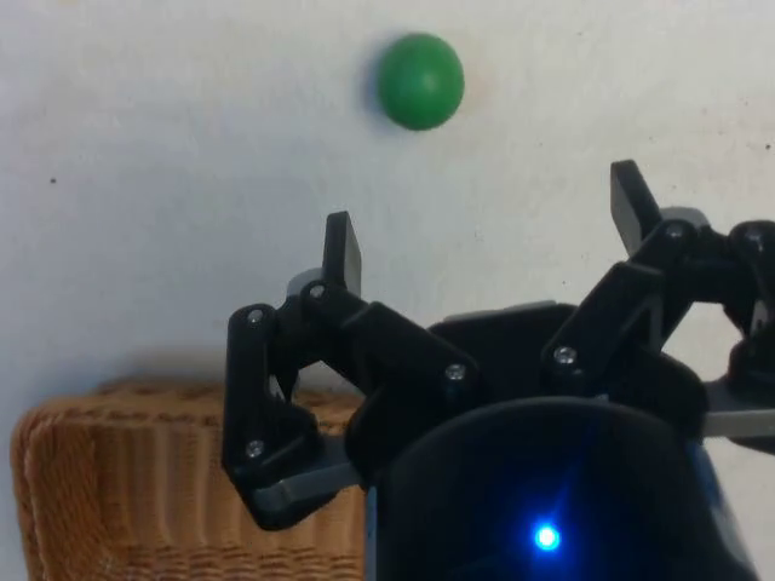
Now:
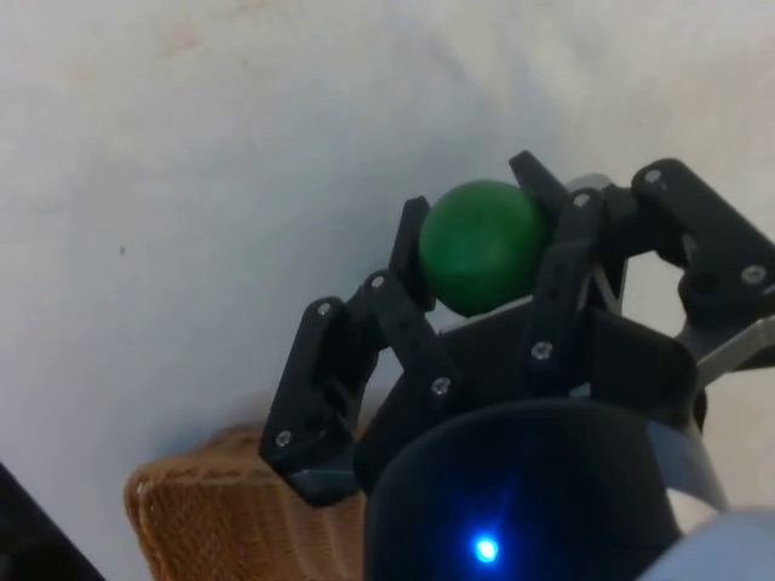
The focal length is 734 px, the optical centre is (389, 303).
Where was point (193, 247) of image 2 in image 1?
[129, 191]
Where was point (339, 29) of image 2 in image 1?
[321, 16]
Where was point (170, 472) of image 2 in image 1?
[70, 412]
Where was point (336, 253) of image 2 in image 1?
[270, 217]
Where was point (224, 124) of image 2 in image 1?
[193, 78]
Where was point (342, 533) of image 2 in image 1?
[210, 495]
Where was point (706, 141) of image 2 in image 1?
[587, 167]
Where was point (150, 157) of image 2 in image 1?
[109, 96]
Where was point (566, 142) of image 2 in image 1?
[485, 149]
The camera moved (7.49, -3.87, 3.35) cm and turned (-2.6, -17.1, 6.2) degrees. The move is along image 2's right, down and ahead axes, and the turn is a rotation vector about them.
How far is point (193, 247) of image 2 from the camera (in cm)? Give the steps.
Match in image 1: (129, 191)
Lens distortion: small
Corrected for the turn = (129, 191) rotated by (2.6, 17.1, -6.2) degrees = (345, 180)
Disparity in x = 345 - 193 = 152 px
Pixels from centre = 345 - 389 = -44 px
Depth = (focal length * move right - pixels from centre * move ahead) / disparity = (734 * 7.49 - (-44) * 3.35) / 152 = (5497.66 - (-147.4)) / 152 = 5645.06 / 152 = 37.1 cm
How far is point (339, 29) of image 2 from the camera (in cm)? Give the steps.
Match in image 1: (321, 16)
Lens distortion: small
Corrected for the turn = (321, 16) rotated by (2.6, 17.1, -6.2) degrees = (509, -29)
Disparity in x = 509 - 339 = 170 px
Pixels from centre = 509 - 389 = 120 px
Depth = (focal length * move right - pixels from centre * move ahead) / disparity = (734 * 7.49 - 120 * 3.35) / 170 = (5497.66 - 402) / 170 = 5095.66 / 170 = 30.0 cm
